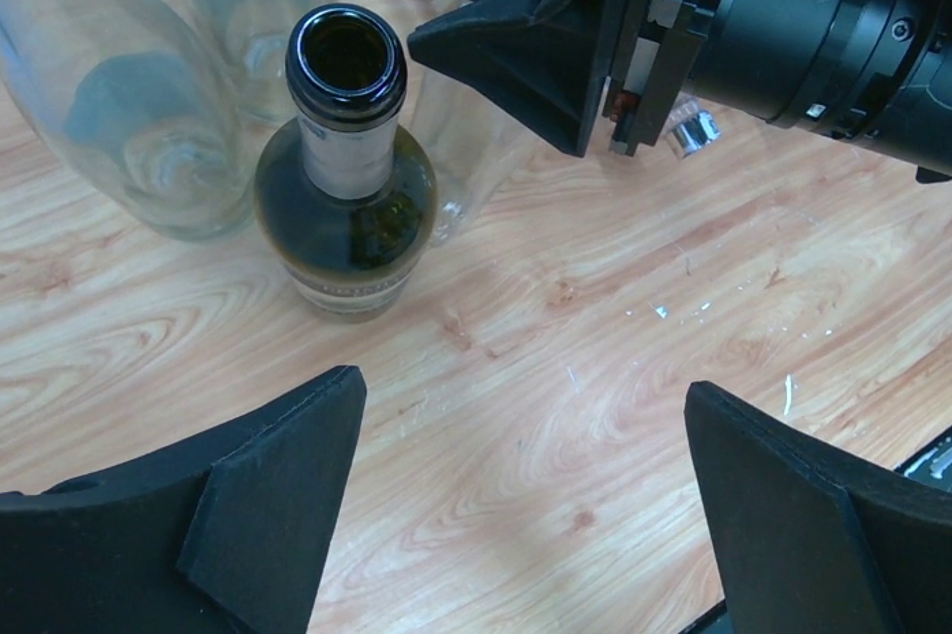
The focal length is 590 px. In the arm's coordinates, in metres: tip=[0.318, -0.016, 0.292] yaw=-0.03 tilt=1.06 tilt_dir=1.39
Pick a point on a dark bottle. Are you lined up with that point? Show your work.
Dark bottle: at (343, 180)
Spot straight below the gripper: (425, 402)
Gap right in the picture ≈ -0.050 m
Gap up in the picture ≈ 0.064 m
Picture right, in the arm's axes = (cos(yaw), sin(yaw)) = (cos(-0.03), sin(-0.03)) = (1.000, -0.030)
Picture up, in the arm's axes = (-sin(yaw), cos(yaw)) = (0.030, 1.000)
Move = gap right × picture right + gap up × picture up = -0.050 × (1.000, -0.030) + 0.064 × (0.030, 1.000) = (-0.048, 0.066) m
Target = tip + move = (0.318, -0.016) + (-0.048, 0.066) = (0.270, 0.050) m
Distance to move = √((-0.048)² + 0.066²) = 0.082 m
Lined up (within 0.02 m)? 0.082 ≥ 0.02, so no
